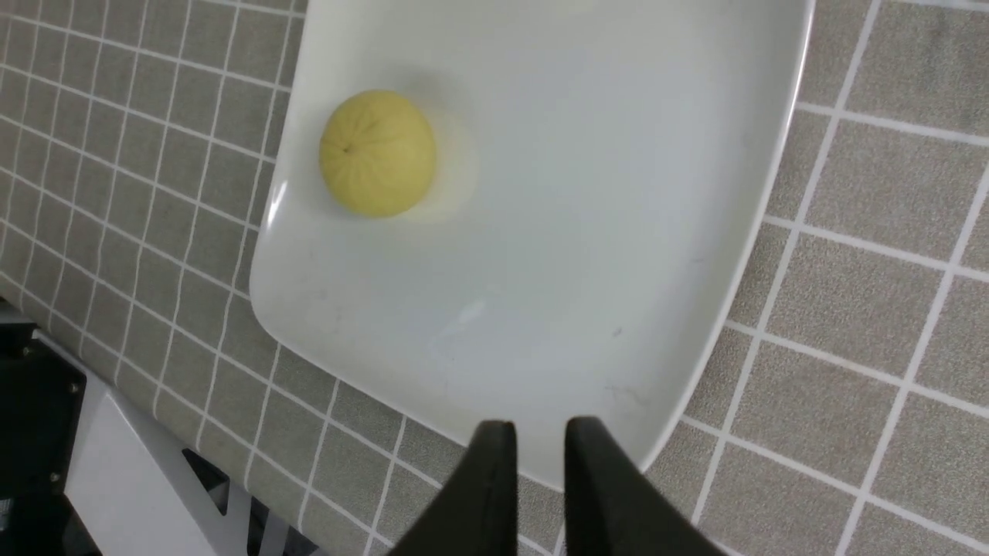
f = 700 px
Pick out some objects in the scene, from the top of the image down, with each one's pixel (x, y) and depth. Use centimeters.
- yellow round object: [378, 153]; 29.8 cm
- white plastic tray: [582, 241]; 29.0 cm

